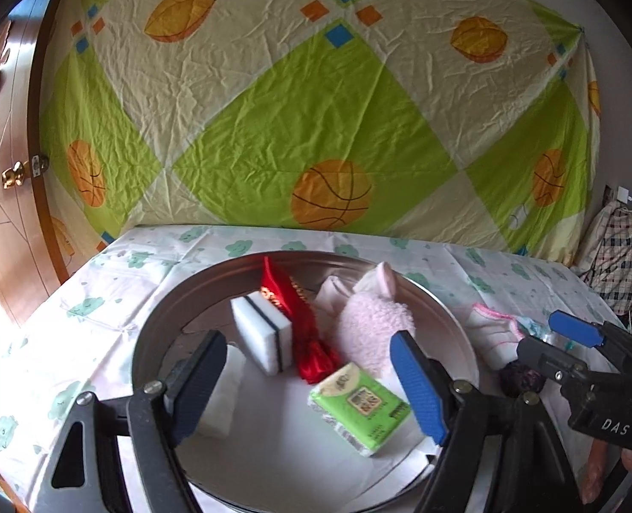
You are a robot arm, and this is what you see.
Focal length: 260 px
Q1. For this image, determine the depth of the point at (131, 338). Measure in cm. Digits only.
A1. 22.9

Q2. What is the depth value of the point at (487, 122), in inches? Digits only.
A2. 14.9

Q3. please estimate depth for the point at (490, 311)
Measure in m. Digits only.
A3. 0.239

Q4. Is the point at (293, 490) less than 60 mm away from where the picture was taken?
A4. no

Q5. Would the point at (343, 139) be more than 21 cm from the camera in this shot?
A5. yes

